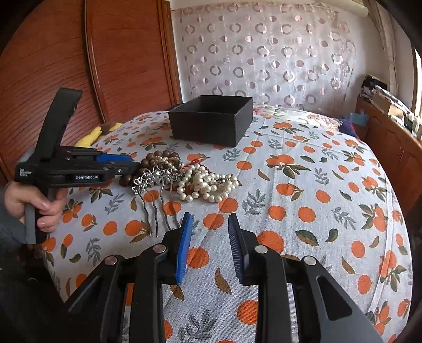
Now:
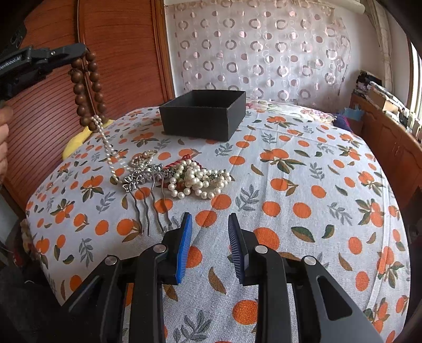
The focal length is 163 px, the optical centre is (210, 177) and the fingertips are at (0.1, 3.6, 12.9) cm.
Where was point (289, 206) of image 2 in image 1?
[294, 210]
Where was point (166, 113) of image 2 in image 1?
[175, 118]
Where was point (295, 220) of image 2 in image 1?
[299, 224]
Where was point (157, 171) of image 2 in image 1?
[166, 175]
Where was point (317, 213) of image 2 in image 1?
[321, 218]
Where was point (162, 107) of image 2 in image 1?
[171, 112]
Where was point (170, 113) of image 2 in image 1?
[178, 118]
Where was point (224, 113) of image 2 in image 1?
[232, 119]
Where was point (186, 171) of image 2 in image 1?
[195, 175]
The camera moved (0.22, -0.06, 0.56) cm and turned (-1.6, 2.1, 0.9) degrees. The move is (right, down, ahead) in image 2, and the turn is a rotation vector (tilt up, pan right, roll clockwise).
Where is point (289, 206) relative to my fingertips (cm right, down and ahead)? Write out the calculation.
Same point in image 1: (294, 210)
Lens distortion: too large to triangulate
Estimated depth ≈ 15.5 cm
Right of the camera ≈ 8.3 cm
Down from the camera ≈ 3.0 cm
From the fingertips = (right, down, depth) - fingertips = (8.3, 3.0, 15.5) - (0.1, 3.6, 12.9) = (8.2, -0.6, 2.6) cm
Between the fingers? no
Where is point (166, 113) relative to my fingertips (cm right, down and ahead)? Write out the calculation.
Same point in image 1: (175, 118)
Lens distortion: small
Corrected for the turn = (175, 118) rotated by (1.6, -2.1, -0.9) degrees = (167, 113)
Disparity in x = 167 - 166 = 1 px, too small to triangulate
Estimated depth ≈ 26.1 cm
Right of the camera ≈ -7.6 cm
Down from the camera ≈ -11.2 cm
From the fingertips = (right, down, depth) - fingertips = (-7.6, -11.2, 26.1) - (0.1, 3.6, 12.9) = (-7.7, -14.8, 13.2) cm
Between the fingers? no
